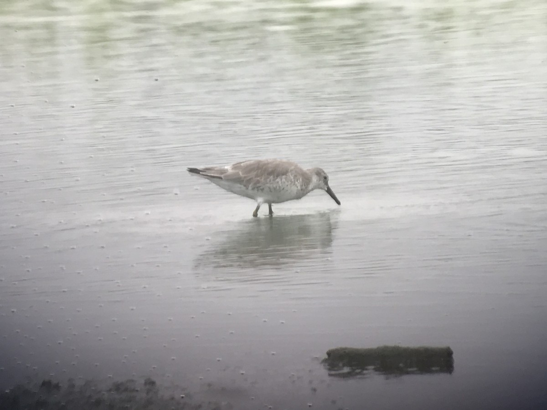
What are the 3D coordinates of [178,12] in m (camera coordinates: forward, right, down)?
(41.50, -2.13, -4.30)

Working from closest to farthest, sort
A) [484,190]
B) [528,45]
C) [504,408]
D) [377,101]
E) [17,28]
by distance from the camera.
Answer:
[504,408] → [484,190] → [377,101] → [528,45] → [17,28]

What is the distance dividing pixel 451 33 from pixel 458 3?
5.66m

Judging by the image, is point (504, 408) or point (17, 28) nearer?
point (504, 408)

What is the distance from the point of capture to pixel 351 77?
28937 millimetres

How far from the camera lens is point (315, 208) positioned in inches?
779

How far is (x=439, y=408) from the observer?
10750 millimetres

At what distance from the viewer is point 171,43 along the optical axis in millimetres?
35312

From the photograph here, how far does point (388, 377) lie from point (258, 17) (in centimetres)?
2839

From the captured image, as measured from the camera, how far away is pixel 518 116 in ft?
79.8

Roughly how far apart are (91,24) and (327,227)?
74.5 feet

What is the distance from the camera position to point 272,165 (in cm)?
1980

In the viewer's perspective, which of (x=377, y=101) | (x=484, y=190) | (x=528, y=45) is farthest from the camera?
(x=528, y=45)

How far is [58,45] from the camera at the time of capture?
3628cm

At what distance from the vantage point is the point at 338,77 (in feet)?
95.6

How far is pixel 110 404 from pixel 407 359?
1915 millimetres

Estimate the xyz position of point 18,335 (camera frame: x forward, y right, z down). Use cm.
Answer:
(1333, -183, 94)

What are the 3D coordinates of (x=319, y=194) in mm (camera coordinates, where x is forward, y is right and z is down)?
(21219, 523, -122)

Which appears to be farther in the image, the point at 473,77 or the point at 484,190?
the point at 473,77

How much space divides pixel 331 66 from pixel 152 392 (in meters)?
19.7

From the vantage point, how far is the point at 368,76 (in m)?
28.9

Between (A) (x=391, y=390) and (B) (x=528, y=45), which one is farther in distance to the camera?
(B) (x=528, y=45)

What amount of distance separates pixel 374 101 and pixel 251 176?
710 centimetres
